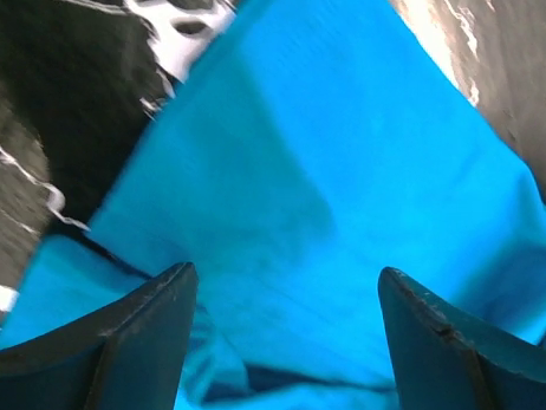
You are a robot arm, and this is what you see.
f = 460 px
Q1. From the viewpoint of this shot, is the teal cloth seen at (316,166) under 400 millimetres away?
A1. yes

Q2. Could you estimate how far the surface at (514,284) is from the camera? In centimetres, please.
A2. Estimated at 20.6 centimetres.

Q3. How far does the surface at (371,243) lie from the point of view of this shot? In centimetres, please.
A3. Its depth is about 18.5 centimetres.

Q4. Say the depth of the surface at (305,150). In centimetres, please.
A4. Estimated at 15.9 centimetres.

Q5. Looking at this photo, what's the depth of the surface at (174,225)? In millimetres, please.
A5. It's 158 millimetres away.

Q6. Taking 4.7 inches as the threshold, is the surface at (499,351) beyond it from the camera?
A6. no

